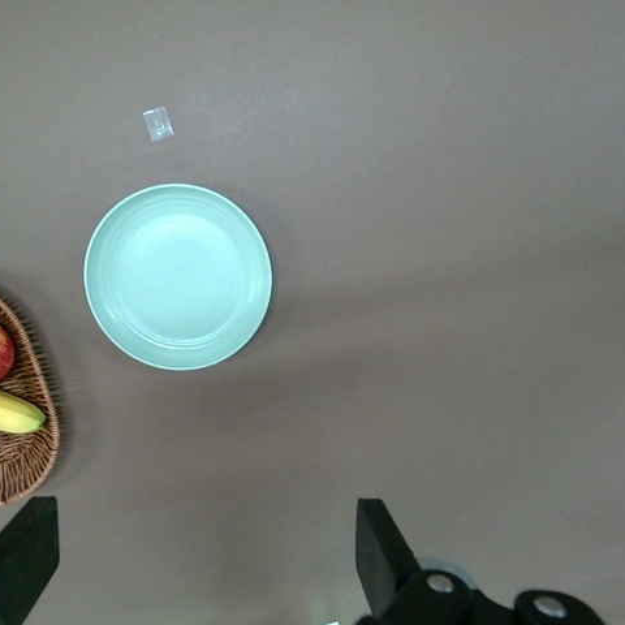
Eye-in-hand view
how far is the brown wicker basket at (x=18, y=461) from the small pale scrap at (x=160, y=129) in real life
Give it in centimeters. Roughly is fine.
42 cm
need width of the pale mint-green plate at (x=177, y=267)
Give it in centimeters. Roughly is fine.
20 cm
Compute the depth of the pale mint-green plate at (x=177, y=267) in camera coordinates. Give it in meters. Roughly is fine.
0.55 m
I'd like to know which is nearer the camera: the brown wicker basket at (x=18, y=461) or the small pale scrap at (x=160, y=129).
the small pale scrap
